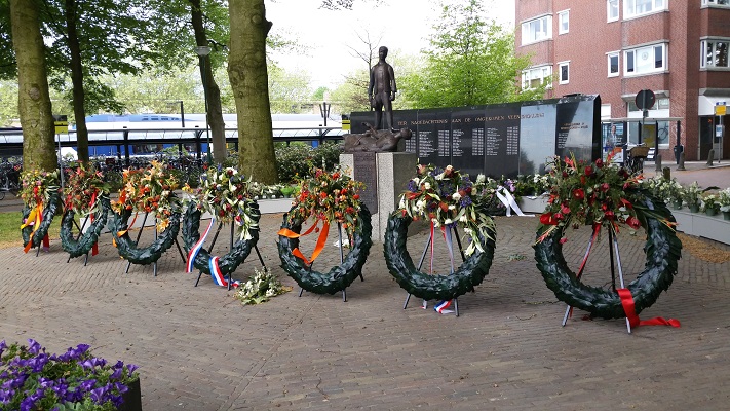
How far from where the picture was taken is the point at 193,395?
17.2 feet

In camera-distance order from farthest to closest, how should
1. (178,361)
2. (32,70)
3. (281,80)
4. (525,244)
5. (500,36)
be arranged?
1. (281,80)
2. (500,36)
3. (32,70)
4. (525,244)
5. (178,361)

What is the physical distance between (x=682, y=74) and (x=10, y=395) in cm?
3774

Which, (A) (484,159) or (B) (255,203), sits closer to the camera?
(B) (255,203)

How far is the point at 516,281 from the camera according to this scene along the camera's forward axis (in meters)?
8.64

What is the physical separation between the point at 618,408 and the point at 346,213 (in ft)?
14.3

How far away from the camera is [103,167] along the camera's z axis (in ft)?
101

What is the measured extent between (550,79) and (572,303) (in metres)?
24.0

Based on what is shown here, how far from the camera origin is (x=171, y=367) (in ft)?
19.4

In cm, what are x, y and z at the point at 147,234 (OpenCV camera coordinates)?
(-466, 63, 1395)

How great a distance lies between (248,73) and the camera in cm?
1523

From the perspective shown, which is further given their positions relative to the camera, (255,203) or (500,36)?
(500,36)

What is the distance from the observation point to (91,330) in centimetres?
717

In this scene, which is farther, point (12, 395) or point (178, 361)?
point (178, 361)

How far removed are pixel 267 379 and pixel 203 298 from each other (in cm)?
324

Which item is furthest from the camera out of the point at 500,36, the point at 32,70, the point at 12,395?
the point at 500,36

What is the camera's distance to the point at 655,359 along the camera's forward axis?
5.59m

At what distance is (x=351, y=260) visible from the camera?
8.02 meters

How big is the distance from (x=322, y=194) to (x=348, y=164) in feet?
14.2

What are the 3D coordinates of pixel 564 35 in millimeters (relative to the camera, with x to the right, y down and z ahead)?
(12785, -10907, 41812)

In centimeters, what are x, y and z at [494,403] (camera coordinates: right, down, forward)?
(96, 147, 483)

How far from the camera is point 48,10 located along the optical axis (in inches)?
871

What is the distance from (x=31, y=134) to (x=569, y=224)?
1366 cm
